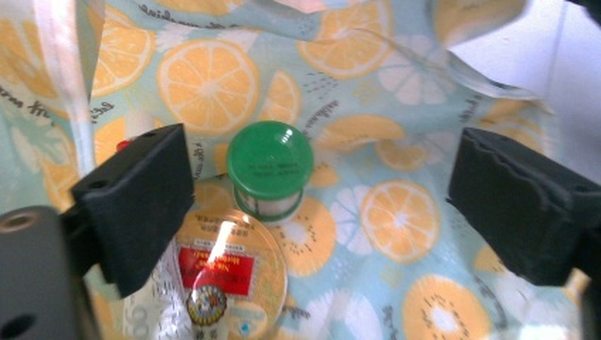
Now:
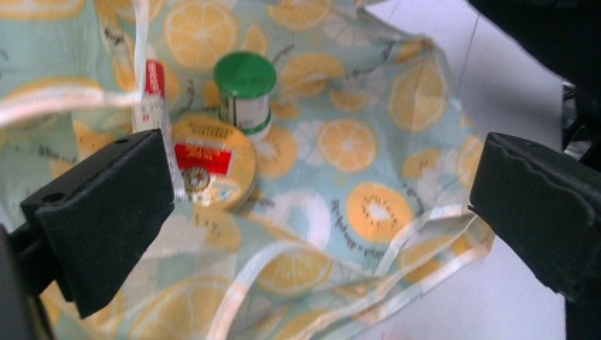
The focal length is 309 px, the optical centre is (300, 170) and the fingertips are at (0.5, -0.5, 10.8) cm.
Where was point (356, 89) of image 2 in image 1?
[412, 140]
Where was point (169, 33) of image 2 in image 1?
[166, 86]
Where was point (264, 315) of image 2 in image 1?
out of view
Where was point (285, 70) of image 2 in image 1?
[324, 134]
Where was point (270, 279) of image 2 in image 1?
out of view
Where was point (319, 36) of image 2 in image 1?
[372, 87]
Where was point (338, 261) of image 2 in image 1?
out of view
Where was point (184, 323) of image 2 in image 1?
out of view
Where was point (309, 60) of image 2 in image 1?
[358, 122]
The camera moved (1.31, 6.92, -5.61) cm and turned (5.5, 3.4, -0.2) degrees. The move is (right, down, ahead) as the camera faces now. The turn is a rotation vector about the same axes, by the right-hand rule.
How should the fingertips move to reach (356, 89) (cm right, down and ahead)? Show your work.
Same point in image 1: (412, 140)
Lens distortion: small
Corrected for the turn = (412, 140) rotated by (-5.5, -3.4, 0.2) degrees = (391, 170)
Shift in y = 170 − 89 = 81 px
Pixels from centre = 170 − 170 = 0 px
Depth = (focal length × move down − pixels from centre × move ahead) ÷ shift = (309 × 6.92 − 0 × (-5.61)) ÷ 81 = (2138.28 − 0) ÷ 81 = 2138.28 ÷ 81 = 26.4 cm
Right of the camera = (x − centre x) × depth ÷ focal length = (356 − 300) × 26.4 ÷ 309 = 4.8 cm
Down from the camera = (y − centre y) × depth ÷ focal length = (89 − 170) × 26.4 ÷ 309 = -6.9 cm
From the fingertips = (right, down, depth) − fingertips = (4.8, -6.9, 26.4) − (0.5, -0.5, 10.8) = (4.3, -6.4, 15.6) cm
Between the fingers? no
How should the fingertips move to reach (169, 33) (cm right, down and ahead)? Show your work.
Same point in image 1: (166, 86)
Lens distortion: small
Corrected for the turn = (166, 86) rotated by (-5.5, -3.4, 0.2) degrees = (147, 115)
Shift in y = 115 − 33 = 82 px
Pixels from centre = 115 − 170 = -55 px
Depth = (focal length × move down − pixels from centre × move ahead) ÷ shift = (309 × 6.92 − (-55) × (-5.61)) ÷ 82 = (2138.28 − 308.55) ÷ 82 = 1829.73 ÷ 82 = 22.3 cm
Right of the camera ≈ -9.6 cm
Down from the camera ≈ -10.0 cm
From the fingertips = (right, down, depth) − fingertips = (-9.6, -10.0, 22.3) − (0.5, -0.5, 10.8) = (-10.1, -9.5, 11.5) cm
Between the fingers? no
